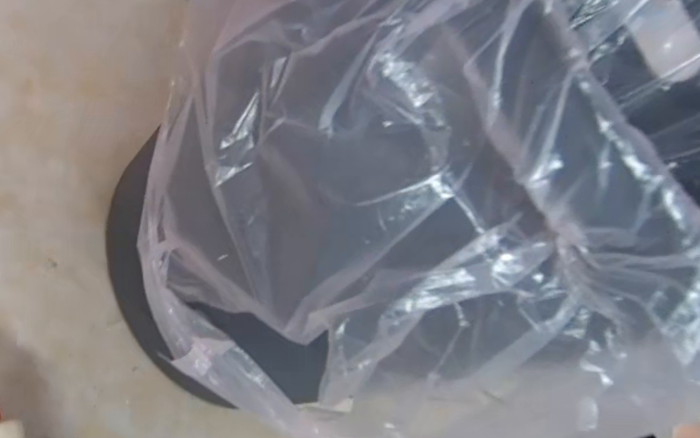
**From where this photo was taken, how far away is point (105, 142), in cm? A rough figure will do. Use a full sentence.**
The camera is separated from point (105, 142) by 39cm.

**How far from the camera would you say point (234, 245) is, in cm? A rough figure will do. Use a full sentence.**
The distance between the lens and point (234, 245) is 22cm.

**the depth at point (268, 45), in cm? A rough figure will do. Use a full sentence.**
Seen from the camera, point (268, 45) lies at a depth of 20cm.

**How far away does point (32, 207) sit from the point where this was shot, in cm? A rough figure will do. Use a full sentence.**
Relative to the camera, point (32, 207) sits at a depth of 34cm.

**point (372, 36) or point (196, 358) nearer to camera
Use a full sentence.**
Of point (196, 358) and point (372, 36), the one nearer the lens is point (372, 36).

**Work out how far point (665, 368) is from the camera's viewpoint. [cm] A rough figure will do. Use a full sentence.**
Seen from the camera, point (665, 368) lies at a depth of 20cm.

